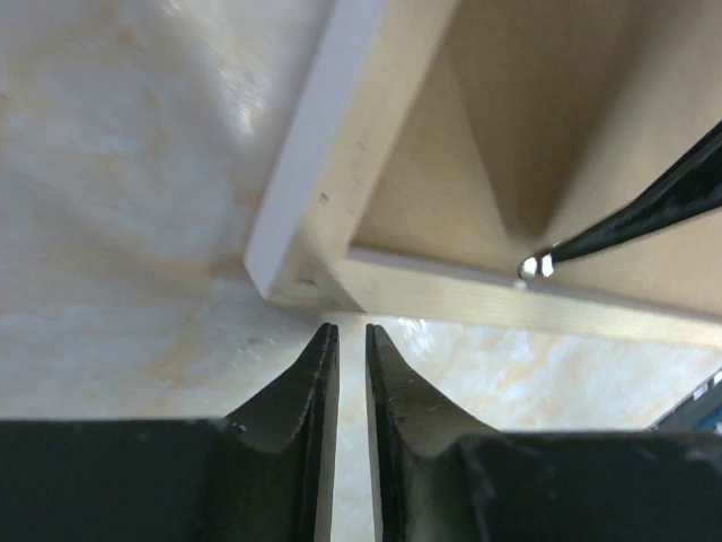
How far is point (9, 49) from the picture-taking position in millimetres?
82

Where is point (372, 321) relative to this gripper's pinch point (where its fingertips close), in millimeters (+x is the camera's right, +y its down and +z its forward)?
(7, -3, 12)

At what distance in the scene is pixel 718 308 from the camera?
26.1 cm

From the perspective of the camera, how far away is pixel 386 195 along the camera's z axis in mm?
127

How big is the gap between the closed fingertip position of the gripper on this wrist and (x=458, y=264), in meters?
0.039

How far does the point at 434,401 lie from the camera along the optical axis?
0.086 m

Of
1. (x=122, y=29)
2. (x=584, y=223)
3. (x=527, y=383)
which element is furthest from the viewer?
(x=527, y=383)

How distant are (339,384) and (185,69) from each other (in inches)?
4.09

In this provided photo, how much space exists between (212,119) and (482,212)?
82 mm

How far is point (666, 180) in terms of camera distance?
11.5 centimetres

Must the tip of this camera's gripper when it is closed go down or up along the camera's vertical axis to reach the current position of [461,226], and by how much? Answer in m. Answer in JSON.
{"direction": "up", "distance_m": 0.033}

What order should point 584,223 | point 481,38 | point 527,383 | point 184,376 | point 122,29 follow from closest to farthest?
point 122,29 → point 481,38 → point 184,376 → point 584,223 → point 527,383

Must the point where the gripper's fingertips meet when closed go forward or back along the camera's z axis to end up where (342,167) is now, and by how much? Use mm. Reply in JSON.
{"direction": "back", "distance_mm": 45}

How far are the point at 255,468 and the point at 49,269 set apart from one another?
0.088 meters

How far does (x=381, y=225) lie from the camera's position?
13.1 cm

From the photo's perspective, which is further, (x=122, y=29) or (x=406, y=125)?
(x=406, y=125)

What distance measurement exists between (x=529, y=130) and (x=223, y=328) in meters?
0.102

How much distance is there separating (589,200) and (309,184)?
10.9cm

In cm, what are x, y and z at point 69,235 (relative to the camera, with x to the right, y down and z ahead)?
(-6.3, -0.8, 10.3)

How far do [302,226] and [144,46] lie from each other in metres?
0.046

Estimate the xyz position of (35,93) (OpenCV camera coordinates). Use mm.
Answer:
(-59, -32, 87)

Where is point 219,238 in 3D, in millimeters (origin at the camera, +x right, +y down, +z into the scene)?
(-35, -8, 119)

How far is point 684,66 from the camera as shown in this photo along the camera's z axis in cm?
15.4

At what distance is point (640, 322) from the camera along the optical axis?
21.4cm

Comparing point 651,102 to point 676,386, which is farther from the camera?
point 676,386

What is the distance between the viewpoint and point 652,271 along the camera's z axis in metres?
0.212

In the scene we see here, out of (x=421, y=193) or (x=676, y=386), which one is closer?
(x=421, y=193)
